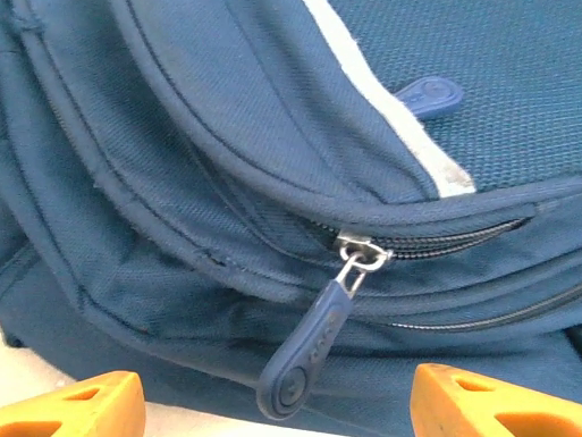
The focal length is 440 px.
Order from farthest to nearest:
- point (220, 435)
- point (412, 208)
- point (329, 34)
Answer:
point (220, 435) > point (329, 34) > point (412, 208)

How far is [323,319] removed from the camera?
9.5cm

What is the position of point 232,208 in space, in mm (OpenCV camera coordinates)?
(-15, -3, 112)

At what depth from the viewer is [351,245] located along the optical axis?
0.338 ft

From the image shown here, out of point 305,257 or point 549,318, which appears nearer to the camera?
point 305,257

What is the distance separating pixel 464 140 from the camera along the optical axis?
0.385 feet

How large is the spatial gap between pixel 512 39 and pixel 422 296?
89 mm

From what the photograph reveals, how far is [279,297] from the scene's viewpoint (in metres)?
0.108

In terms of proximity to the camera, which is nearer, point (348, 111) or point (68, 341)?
point (348, 111)

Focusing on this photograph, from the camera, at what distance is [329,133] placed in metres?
0.111

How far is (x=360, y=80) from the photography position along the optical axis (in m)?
0.116

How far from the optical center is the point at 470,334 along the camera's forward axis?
130mm

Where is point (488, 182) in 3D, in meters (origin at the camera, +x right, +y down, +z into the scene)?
(0.047, -0.009, 0.107)

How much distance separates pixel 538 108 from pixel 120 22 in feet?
0.390

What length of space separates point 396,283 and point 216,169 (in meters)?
0.056

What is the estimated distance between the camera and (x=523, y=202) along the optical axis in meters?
0.107

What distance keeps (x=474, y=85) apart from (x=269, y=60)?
6.0cm

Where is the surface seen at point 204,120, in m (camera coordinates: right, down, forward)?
(-0.021, -0.023, 0.105)

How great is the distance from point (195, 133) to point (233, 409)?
0.095m

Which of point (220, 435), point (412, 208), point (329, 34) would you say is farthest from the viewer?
point (220, 435)

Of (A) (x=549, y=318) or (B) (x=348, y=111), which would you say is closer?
(B) (x=348, y=111)

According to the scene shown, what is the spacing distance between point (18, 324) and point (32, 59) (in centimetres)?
8.6

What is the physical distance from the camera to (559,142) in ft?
0.397
